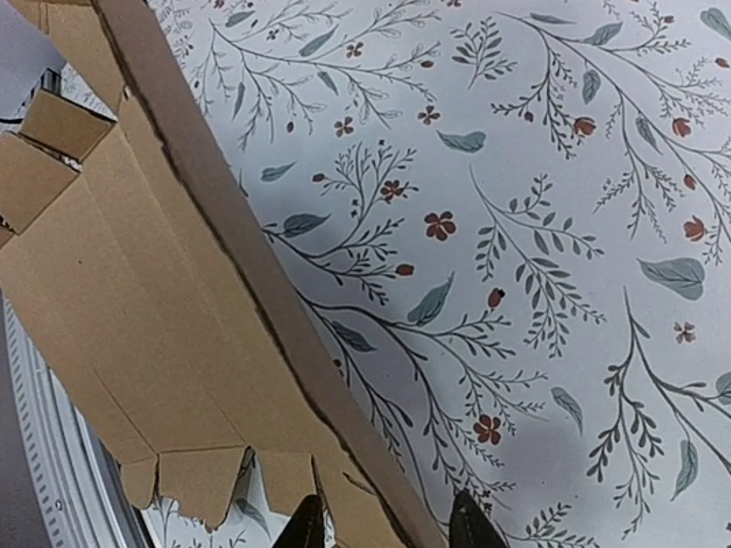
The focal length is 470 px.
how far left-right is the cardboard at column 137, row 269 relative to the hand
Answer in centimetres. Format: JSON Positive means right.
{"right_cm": -11.7}
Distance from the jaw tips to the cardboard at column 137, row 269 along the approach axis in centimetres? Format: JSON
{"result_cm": 12.3}
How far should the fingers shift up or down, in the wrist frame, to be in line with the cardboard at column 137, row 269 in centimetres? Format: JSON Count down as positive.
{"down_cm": -0.4}
